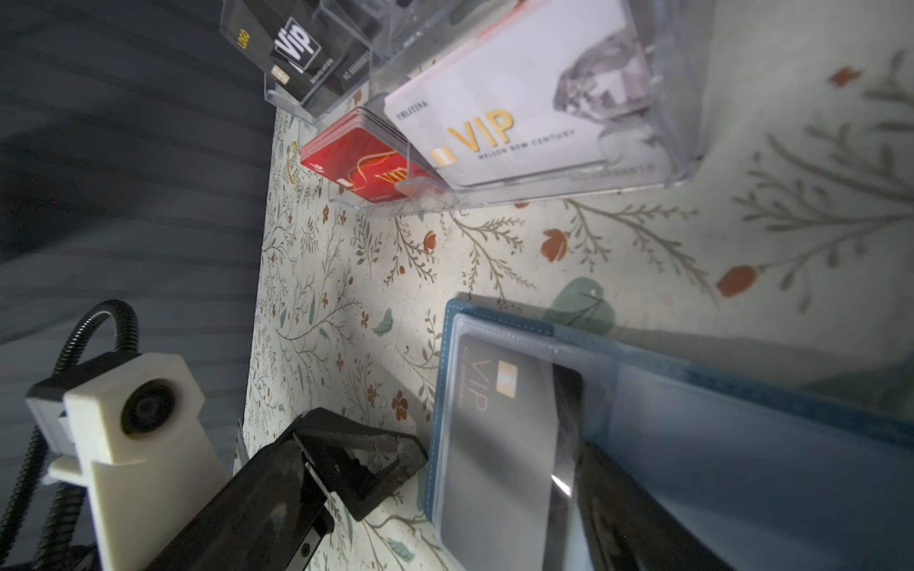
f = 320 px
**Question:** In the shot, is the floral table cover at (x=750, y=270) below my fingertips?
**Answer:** No.

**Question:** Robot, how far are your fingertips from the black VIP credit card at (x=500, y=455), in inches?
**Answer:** The Euclidean distance from the gripper fingertips to the black VIP credit card at (x=500, y=455) is 1.4 in.

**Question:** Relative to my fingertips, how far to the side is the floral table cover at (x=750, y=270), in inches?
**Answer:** The lateral offset of the floral table cover at (x=750, y=270) from the gripper fingertips is 3.1 in right.

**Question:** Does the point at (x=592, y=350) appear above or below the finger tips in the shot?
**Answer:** The point at (x=592, y=350) appears above the finger tips in the shot.

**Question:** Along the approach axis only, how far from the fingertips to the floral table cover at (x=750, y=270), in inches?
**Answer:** For the fingertips to be even with the floral table cover at (x=750, y=270), the arm must advance 0.4 in.

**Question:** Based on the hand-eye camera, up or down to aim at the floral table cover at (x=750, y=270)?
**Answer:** Per the wrist feed, pointing the jaws at the floral table cover at (x=750, y=270) needs a move up.

